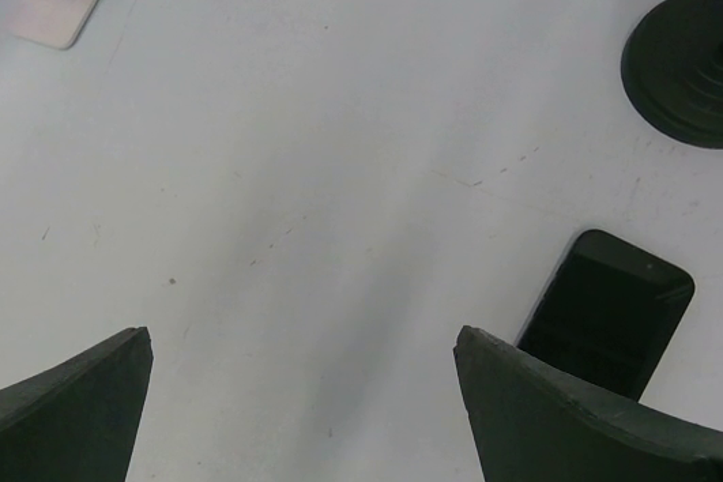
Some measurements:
Question: Would pushing the phone @ (606, 316) toward the gripper mean moving it leftward in the camera's view?
Answer: Yes.

Question: Would taping a card over the left half of the image leave the small white stand @ (56, 3) mostly uncovered?
Answer: No.

